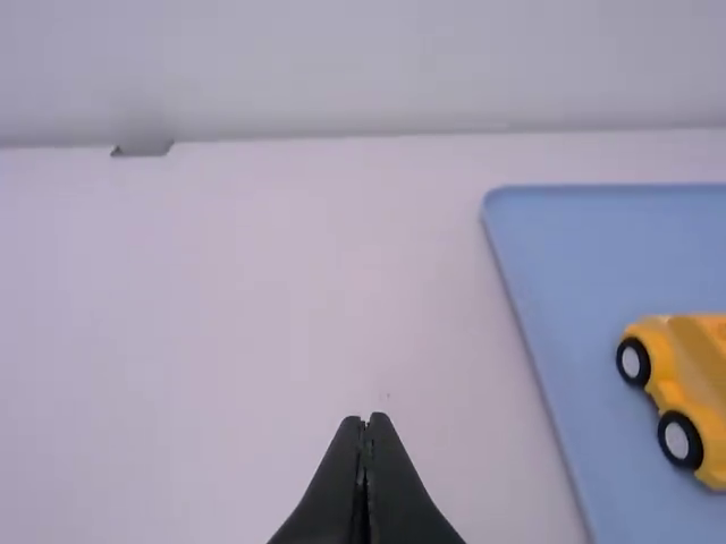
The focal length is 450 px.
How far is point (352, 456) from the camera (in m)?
0.073
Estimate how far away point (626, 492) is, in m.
0.219
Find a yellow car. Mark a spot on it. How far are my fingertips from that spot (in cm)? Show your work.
Where the fingertips would meet: at (367, 440), depth ~ 9.5 cm
Yellow car: at (672, 356), depth ~ 24.1 cm
Ahead = object depth - fingertip depth = 24.1 - 9.5 = 14.6 cm
Right of the fingertips ~ 16.7 cm
Down from the fingertips ~ 0.8 cm
Distance = sqrt(ahead**2 + right**2 + down**2) = sqrt(14.6**2 + 16.7**2 + 0.8**2) = 22.2 cm
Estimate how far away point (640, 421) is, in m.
0.247
